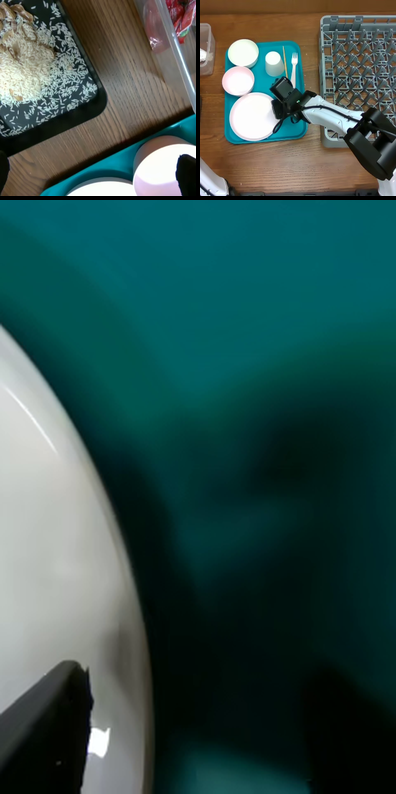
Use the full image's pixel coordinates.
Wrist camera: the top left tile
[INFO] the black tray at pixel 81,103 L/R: left
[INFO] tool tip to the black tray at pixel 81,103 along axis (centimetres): 15.9
